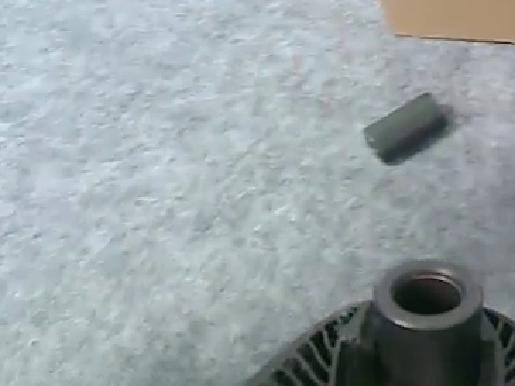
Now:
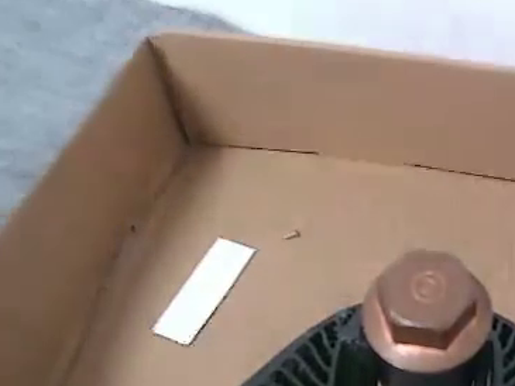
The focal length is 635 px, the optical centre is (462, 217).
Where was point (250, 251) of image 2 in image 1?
out of view
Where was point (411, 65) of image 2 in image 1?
out of view
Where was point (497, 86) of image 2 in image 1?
out of view
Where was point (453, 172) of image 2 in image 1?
out of view
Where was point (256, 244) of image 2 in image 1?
out of view
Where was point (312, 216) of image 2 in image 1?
out of view
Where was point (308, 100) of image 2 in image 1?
out of view
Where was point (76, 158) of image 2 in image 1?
out of view
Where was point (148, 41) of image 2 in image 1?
out of view
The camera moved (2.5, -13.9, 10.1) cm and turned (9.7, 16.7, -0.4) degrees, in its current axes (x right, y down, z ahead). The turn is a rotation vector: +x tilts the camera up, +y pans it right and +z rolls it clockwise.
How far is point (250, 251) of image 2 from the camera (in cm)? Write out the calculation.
Match in image 1: out of view, so can't triangulate
Depth ≈ 28.6 cm
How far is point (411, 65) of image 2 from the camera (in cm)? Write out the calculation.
Match in image 1: out of view, so can't triangulate
Depth ≈ 28.5 cm
